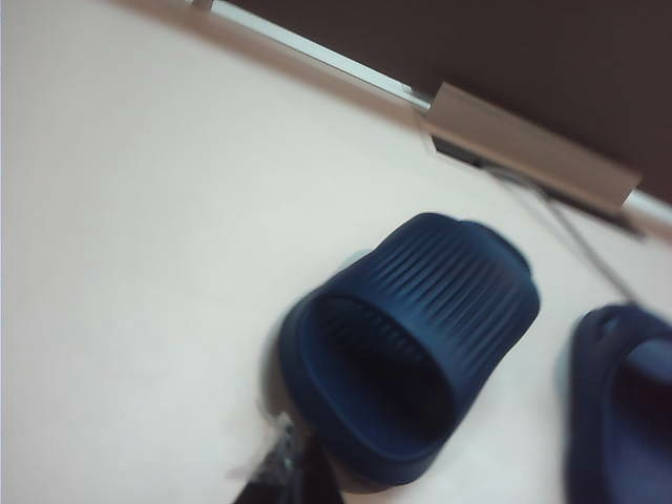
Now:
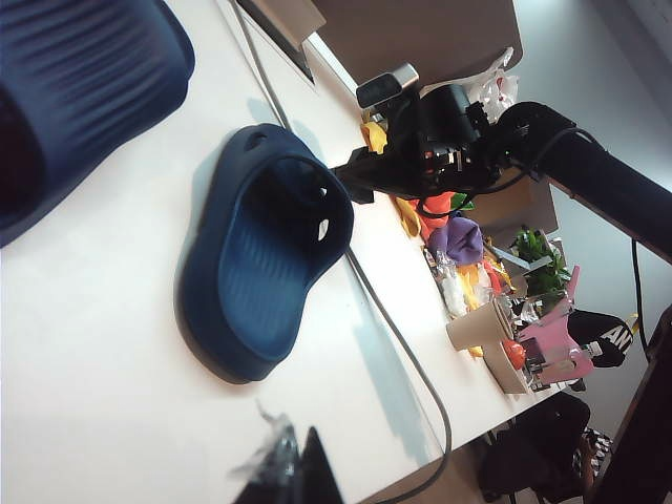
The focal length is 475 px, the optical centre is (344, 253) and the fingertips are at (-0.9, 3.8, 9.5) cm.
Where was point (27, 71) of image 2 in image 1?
[434, 328]
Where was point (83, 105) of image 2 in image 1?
[471, 343]
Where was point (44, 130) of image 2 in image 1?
[450, 370]
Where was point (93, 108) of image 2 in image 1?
[477, 343]
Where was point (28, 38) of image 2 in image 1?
[429, 304]
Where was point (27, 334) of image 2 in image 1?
out of view
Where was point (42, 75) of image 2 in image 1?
[442, 327]
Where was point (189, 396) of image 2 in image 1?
out of view
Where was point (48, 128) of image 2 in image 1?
[453, 367]
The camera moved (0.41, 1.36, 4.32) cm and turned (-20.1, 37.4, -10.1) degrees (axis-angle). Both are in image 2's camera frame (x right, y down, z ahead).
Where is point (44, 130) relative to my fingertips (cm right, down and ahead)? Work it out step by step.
Same point in image 1: (450, 370)
Lens distortion: small
With the camera's turn undone = (450, 370) rotated by (20.1, -37.4, 10.1) degrees = (115, 186)
Disparity in x = 115 - 44 = 71 px
Pixels from centre = 115 - 344 = -229 px
Depth = (focal length * move right - pixels from centre * move ahead) / disparity = (475 * 0.41 - (-229) * 4.32) / 71 = (194.75 - (-989.28)) / 71 = 1184.03 / 71 = 16.7 cm
Right of the camera = (x - centre x) * depth / focal length = (44 - 344) * 16.7 / 475 = -10.5 cm
Down from the camera = (y - centre y) * depth / focal length = (130 - 253) * 16.7 / 475 = -4.3 cm
From the fingertips = (right, down, depth) - fingertips = (-10.5, -4.3, 16.7) - (-0.9, 3.8, 9.5) = (-9.6, -8.1, 7.2) cm
Between the fingers? no
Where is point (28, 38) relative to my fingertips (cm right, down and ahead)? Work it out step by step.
Same point in image 1: (429, 304)
Lens distortion: small
With the camera's turn undone = (429, 304) rotated by (20.1, -37.4, 10.1) degrees = (100, 110)
Disparity in x = 100 - 28 = 72 px
Pixels from centre = 100 - 344 = -244 px
Depth = (focal length * move right - pixels from centre * move ahead) / disparity = (475 * 0.41 - (-244) * 4.32) / 72 = (194.75 - (-1054.08)) / 72 = 1248.83 / 72 = 17.3 cm
Right of the camera = (x - centre x) * depth / focal length = (28 - 344) * 17.3 / 475 = -11.5 cm
Down from the camera = (y - centre y) * depth / focal length = (38 - 253) * 17.3 / 475 = -7.8 cm
From the fingertips = (right, down, depth) - fingertips = (-11.5, -7.8, 17.3) - (-0.9, 3.8, 9.5) = (-10.6, -11.6, 7.8) cm
Between the fingers? no
